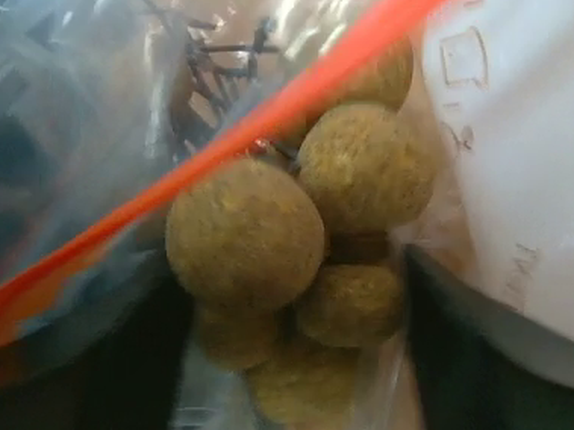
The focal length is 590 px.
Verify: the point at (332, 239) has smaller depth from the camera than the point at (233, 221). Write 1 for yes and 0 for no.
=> 0
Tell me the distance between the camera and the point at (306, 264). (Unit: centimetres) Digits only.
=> 10.9
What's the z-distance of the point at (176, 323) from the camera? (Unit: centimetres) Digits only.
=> 13.3
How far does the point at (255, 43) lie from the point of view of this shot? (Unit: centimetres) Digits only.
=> 21.3
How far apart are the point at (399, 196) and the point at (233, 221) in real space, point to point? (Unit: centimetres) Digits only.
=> 3.4
